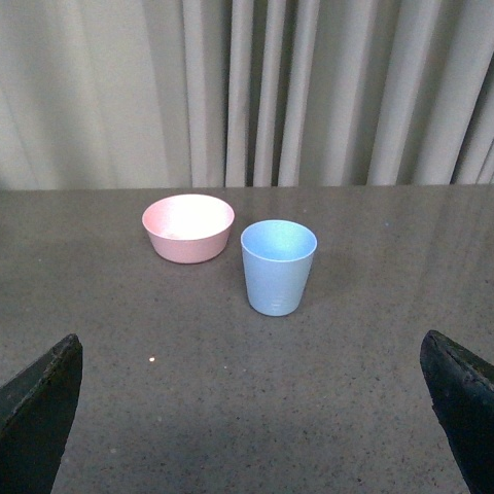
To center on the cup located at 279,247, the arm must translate right.
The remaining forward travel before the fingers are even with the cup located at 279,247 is 32.2 centimetres.
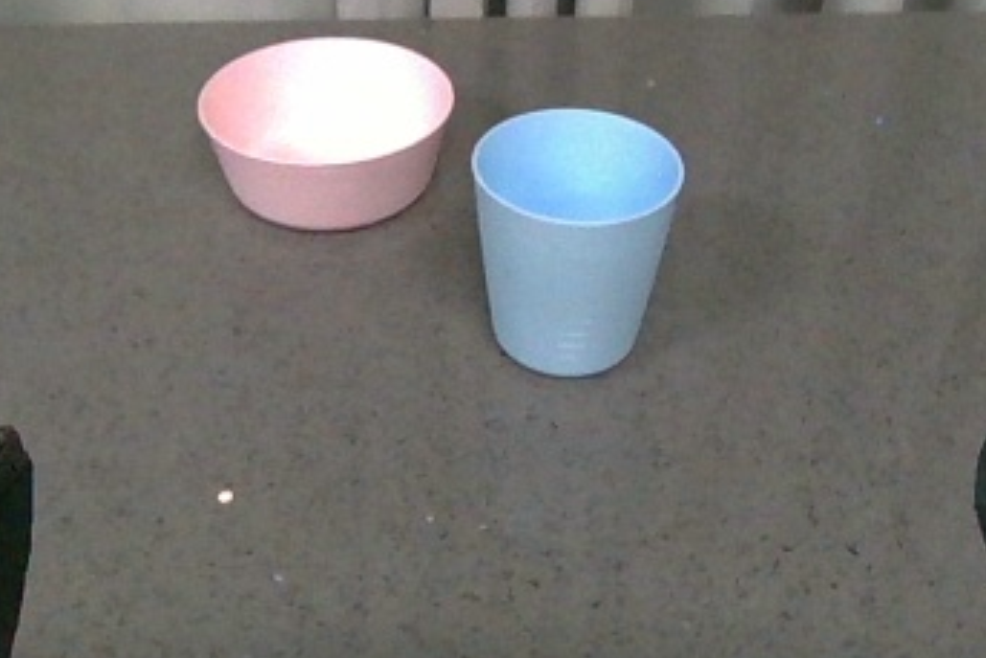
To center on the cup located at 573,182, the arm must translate right.
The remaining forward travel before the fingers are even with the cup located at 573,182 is 32.4 centimetres.
